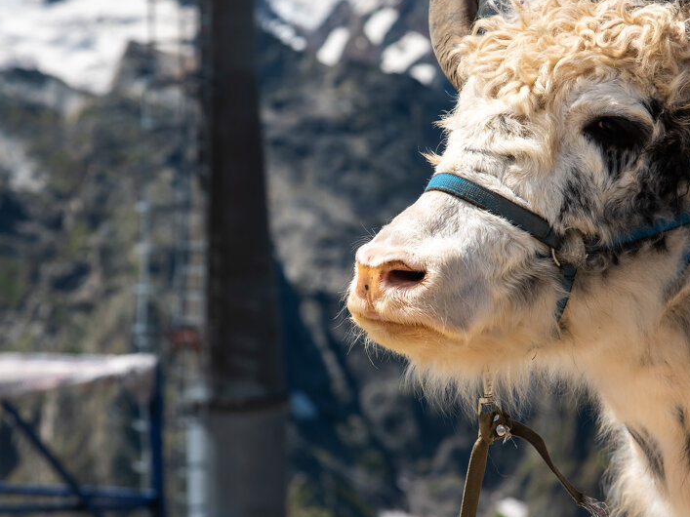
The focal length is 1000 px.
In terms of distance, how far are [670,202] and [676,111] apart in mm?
235

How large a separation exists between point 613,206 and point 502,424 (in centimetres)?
75

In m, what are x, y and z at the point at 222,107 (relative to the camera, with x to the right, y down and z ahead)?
(-1.66, -2.03, 13.50)

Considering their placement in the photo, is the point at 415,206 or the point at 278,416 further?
the point at 278,416

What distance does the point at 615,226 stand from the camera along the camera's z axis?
256 cm

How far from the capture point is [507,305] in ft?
8.21

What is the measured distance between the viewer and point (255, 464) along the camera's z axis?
13.4m

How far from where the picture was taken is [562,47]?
8.60 feet

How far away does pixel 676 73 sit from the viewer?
2.56 meters

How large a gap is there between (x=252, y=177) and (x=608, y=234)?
11.3 meters

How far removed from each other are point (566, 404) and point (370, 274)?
1.44 m

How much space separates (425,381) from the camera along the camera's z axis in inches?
113

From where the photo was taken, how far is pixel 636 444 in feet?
9.41

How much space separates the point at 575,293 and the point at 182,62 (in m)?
12.5

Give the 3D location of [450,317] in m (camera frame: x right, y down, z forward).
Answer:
(0.25, 0.14, 2.40)

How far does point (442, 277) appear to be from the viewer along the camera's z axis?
7.83ft

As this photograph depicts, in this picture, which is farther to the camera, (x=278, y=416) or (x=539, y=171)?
(x=278, y=416)

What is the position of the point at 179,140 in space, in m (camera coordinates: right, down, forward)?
(-2.99, -2.12, 18.09)

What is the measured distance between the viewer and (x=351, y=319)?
260cm

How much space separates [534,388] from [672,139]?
2.99ft

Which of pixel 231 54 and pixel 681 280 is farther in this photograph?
pixel 231 54
